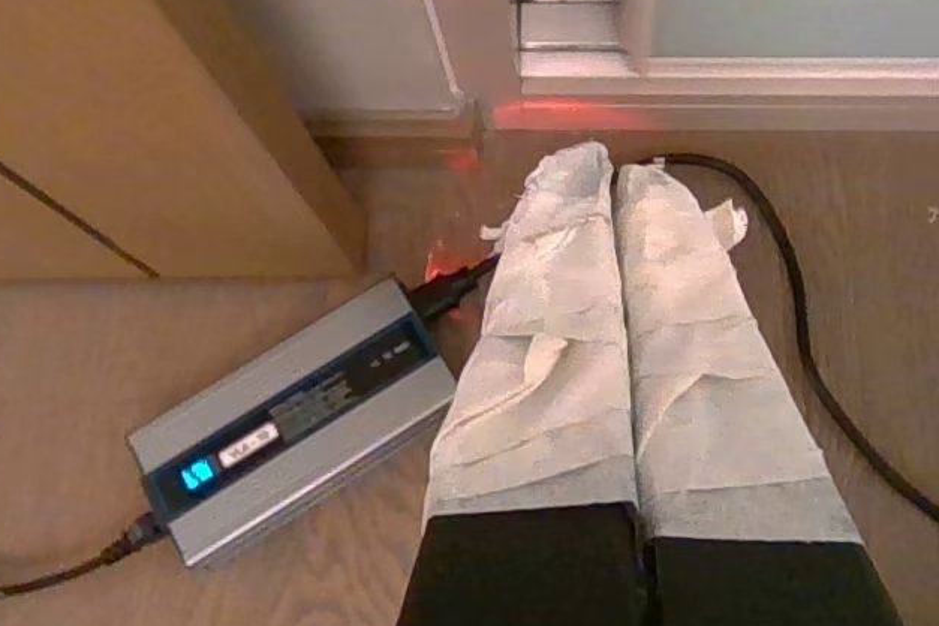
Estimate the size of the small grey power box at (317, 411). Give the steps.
Real size ≈ 22.1 cm
Endpoints: (153, 511), (433, 341)
Apparent size = √((433 - 153)² + (511 - 341)²) = 328 px
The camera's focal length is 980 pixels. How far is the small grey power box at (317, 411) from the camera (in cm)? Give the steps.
Depth = focal length × real size / apparent size = 980 × 22.1 / 328 = 66.0 cm
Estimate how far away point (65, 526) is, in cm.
71.5
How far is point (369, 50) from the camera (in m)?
0.662
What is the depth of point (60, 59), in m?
0.438
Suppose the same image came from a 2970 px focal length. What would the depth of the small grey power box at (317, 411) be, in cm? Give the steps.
Depth = focal length × real size / apparent size = 2970 × 22.1 / 328 = 200.1 cm
